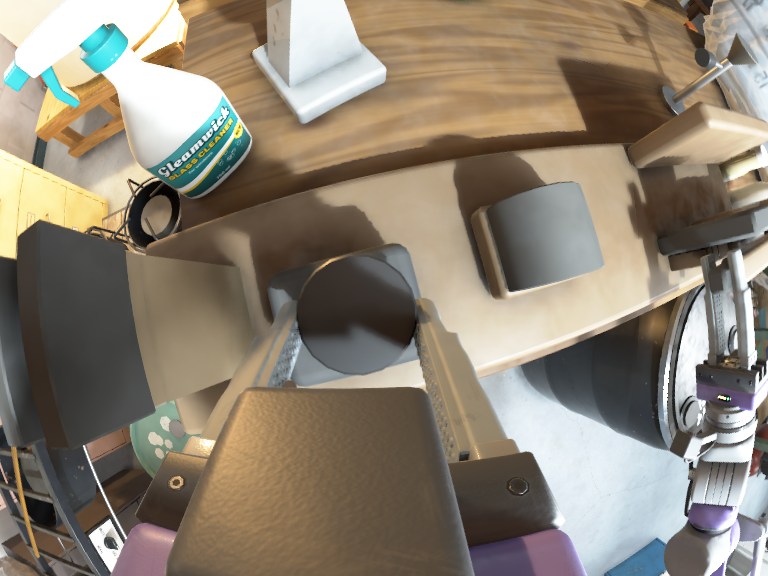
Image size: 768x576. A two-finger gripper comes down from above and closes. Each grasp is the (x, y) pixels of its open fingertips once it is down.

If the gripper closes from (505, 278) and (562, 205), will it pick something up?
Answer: No

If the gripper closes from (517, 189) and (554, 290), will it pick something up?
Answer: Yes

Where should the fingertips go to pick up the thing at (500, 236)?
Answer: [[528, 187], [561, 288]]

